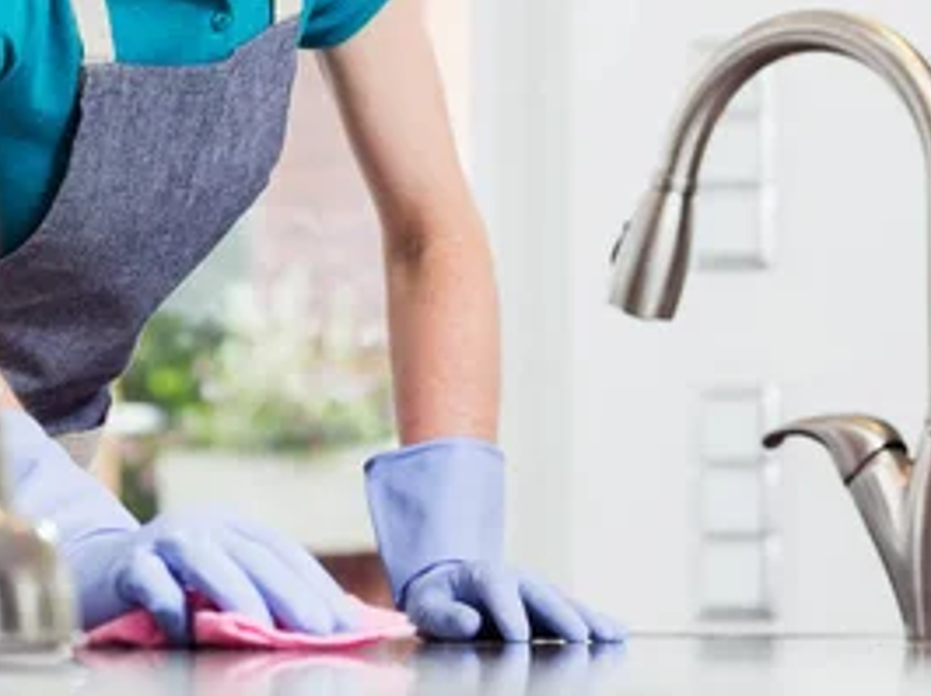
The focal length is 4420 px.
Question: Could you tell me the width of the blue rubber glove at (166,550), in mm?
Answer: ~90 mm

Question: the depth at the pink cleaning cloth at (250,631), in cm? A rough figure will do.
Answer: ~264 cm

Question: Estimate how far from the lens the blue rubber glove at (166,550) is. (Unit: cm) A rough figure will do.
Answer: ~270 cm

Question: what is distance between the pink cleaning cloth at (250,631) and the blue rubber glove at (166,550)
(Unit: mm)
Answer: ~88 mm

